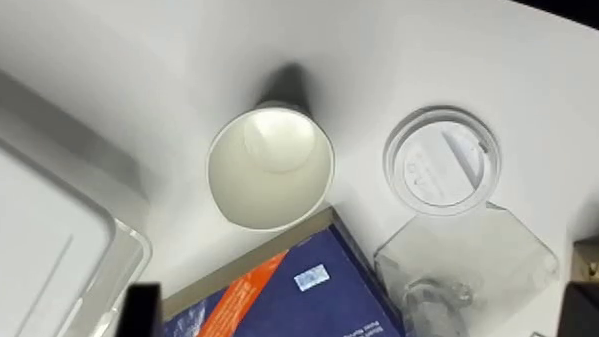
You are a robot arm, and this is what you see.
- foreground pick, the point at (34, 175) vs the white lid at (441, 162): The point at (34, 175).
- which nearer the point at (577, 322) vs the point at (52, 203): The point at (577, 322).
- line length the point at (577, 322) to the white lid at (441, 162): 453 millimetres.
